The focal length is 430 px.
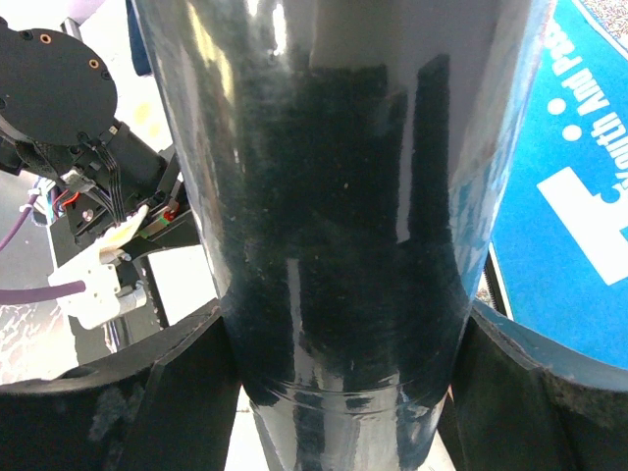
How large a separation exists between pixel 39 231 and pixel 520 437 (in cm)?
65.8

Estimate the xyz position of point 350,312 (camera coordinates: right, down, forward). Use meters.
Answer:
(0.007, 0.014, 0.075)

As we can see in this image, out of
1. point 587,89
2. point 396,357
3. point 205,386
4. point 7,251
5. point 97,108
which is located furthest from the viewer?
point 7,251

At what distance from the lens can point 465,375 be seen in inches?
4.59

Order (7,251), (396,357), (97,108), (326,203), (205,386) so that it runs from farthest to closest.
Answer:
1. (7,251)
2. (97,108)
3. (205,386)
4. (396,357)
5. (326,203)

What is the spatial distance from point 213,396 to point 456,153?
8.9 cm

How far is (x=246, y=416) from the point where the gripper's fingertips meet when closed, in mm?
277

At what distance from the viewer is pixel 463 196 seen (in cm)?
6.5

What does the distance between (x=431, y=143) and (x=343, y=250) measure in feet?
0.07

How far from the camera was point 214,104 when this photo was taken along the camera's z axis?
0.06 metres

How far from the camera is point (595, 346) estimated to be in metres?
0.24

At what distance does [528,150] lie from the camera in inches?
11.75

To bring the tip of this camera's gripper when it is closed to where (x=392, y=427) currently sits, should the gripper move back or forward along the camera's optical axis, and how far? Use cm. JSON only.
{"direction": "back", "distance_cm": 4.5}

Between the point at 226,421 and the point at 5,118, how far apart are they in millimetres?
192

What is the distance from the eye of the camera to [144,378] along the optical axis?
7.8 centimetres

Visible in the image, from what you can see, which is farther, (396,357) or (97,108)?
(97,108)

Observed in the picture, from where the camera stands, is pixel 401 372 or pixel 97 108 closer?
pixel 401 372

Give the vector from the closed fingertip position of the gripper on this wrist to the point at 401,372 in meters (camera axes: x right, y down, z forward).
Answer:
(0.007, 0.009, -0.059)

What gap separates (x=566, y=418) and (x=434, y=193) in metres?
0.04

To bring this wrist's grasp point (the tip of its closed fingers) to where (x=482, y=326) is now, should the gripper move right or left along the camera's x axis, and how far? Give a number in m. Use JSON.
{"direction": "right", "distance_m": 0.031}

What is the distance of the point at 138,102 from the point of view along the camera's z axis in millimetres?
573

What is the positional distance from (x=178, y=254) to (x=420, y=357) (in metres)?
0.41

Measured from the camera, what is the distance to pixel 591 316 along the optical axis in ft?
0.82

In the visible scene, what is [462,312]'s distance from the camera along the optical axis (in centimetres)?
9.0

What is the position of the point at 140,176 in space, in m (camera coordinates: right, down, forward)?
(-0.124, -0.043, 0.317)

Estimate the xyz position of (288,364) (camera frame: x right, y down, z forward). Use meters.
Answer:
(-0.005, 0.027, 0.090)

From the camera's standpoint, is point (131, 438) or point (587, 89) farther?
point (587, 89)
